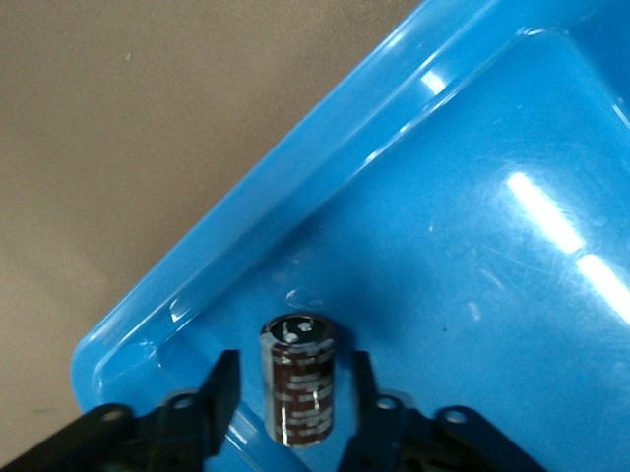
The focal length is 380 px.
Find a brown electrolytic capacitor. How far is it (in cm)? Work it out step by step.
Position in the image: (300, 388)
Edge pixels: (297, 314), (297, 447)
Size in pixels = 447 − 314 = 133 px
True size ≈ 5.4 cm
Distance = focal length × true size / size in pixels = 380 × 5.4 / 133 = 15.4 cm
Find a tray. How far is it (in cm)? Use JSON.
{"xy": [472, 197], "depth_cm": 13.5}
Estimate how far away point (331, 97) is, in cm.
10.7
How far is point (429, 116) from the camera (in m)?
0.130
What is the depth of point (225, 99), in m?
0.144
